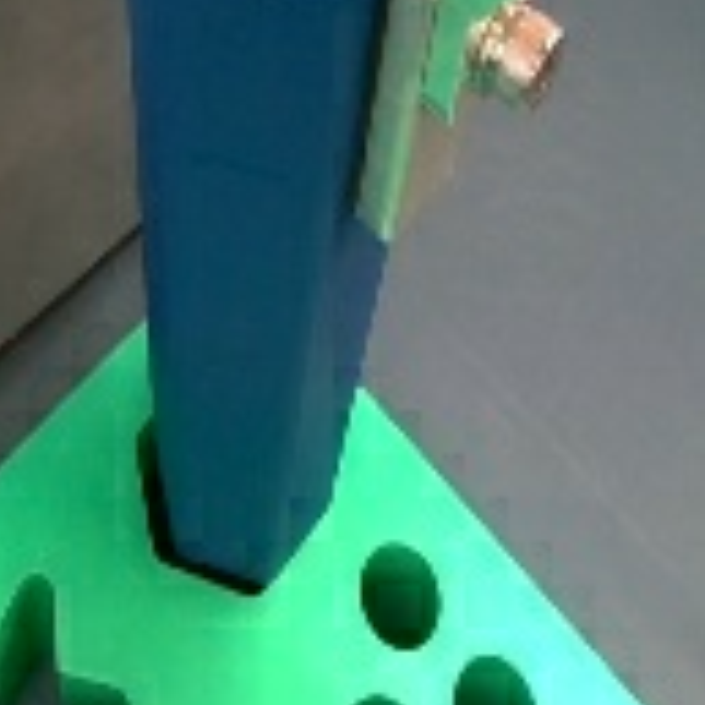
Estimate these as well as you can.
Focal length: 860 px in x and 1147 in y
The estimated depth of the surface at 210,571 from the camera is 235 mm.
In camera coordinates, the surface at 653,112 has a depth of 420 mm.
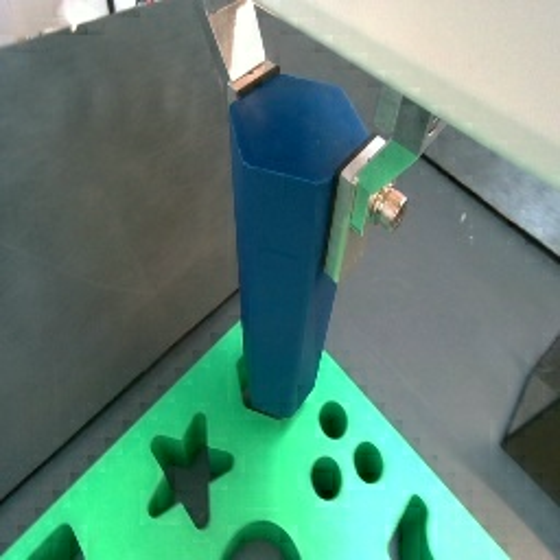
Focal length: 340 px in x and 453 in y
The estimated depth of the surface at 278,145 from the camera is 121 mm.
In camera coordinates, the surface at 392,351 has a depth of 348 mm.
